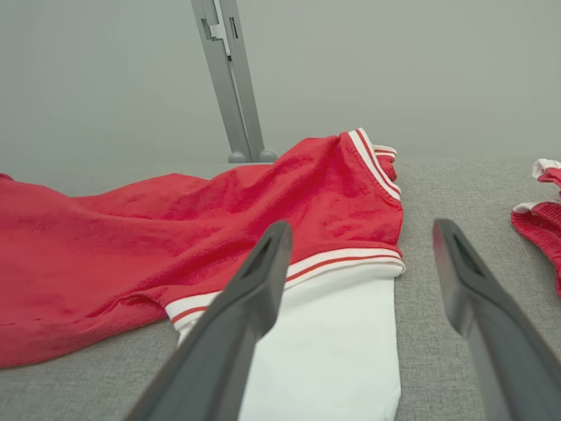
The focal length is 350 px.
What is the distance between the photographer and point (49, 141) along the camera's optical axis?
0.864 meters

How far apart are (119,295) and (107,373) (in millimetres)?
49

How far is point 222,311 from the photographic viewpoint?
0.078 meters

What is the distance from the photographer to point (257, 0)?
62.1 cm

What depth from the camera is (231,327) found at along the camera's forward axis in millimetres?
74

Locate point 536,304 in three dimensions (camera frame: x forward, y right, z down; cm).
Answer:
(20.7, 16.9, 6.3)

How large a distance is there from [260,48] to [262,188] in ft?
1.486

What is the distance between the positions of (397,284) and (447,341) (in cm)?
5.3

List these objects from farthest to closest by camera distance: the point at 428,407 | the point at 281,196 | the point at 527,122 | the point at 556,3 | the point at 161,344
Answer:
the point at 527,122
the point at 556,3
the point at 281,196
the point at 161,344
the point at 428,407

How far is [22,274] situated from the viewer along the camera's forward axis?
30.2 centimetres

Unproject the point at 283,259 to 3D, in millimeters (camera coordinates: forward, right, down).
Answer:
(97, 1, 14)

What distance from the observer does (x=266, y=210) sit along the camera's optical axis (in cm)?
28.6

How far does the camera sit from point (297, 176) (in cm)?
30.3

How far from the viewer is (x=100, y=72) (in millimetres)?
749

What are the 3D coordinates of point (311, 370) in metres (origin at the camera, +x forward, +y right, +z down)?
(0.199, 0.017, 0.090)

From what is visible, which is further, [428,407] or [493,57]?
[493,57]

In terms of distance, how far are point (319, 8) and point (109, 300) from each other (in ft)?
1.887

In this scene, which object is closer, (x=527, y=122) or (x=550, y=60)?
(x=550, y=60)

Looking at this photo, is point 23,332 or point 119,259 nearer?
point 23,332

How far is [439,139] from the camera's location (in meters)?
0.703

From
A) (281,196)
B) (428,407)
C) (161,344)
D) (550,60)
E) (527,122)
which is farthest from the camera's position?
(527,122)

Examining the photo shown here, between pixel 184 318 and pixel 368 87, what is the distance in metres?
0.588

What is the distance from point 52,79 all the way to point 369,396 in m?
0.857
